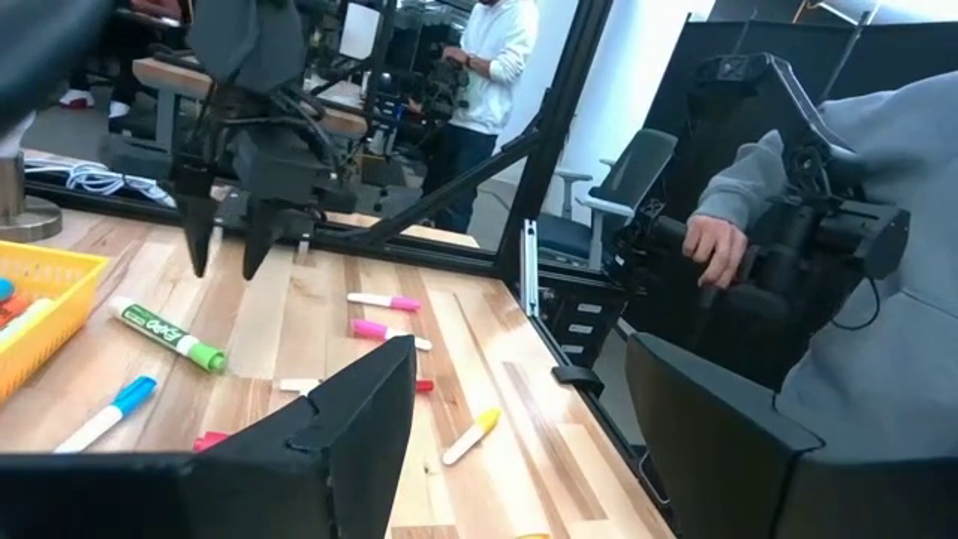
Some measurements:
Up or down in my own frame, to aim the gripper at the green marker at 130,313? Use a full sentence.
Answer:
In the gripper's frame, pointing straight at the green marker at 130,313 requires the gripper to move down.
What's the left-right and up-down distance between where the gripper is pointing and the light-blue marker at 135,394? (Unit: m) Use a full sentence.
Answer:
To face the light-blue marker at 135,394 head-on, the hand should translate 0.260 meters left and 0.143 meters down.
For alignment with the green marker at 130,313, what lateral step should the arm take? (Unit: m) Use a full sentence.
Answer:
The TCP must translate sideways to align with the green marker at 130,313, by 0.317 meters left.
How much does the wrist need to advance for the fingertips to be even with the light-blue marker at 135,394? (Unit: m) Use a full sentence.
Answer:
Ignoring sideways offset, the light-blue marker at 135,394 is ahead of the fingertips along the gripper's pointing direction by 0.197 meters.
